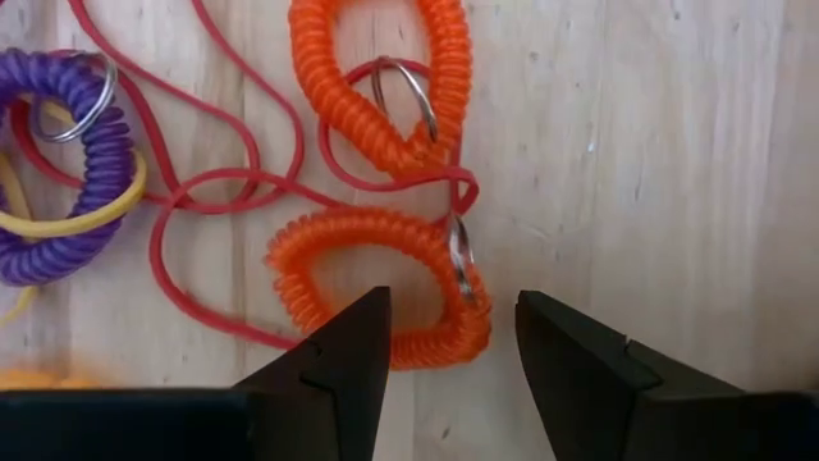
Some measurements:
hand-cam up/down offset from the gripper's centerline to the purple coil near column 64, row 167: 0.036m up.
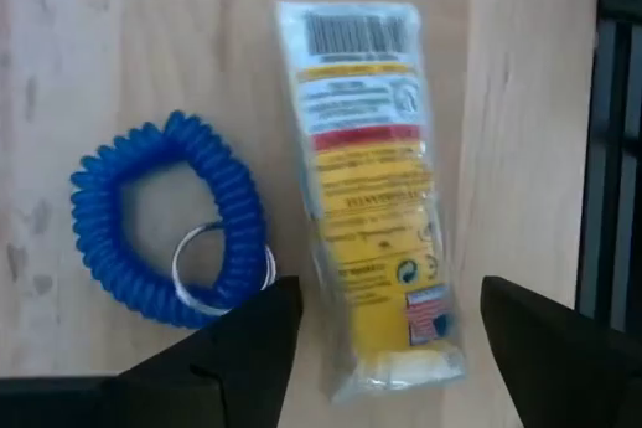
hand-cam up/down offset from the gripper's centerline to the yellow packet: 0.030m up.
